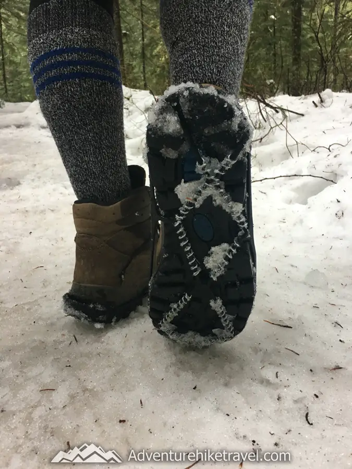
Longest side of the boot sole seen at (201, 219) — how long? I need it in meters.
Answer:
about 0.243 meters
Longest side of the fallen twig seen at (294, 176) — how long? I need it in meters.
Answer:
about 0.191 meters
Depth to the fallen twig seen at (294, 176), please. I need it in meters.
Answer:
about 1.117 meters
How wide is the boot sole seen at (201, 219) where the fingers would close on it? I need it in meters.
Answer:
about 0.093 meters
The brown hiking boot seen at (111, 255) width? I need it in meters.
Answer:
about 0.089 meters
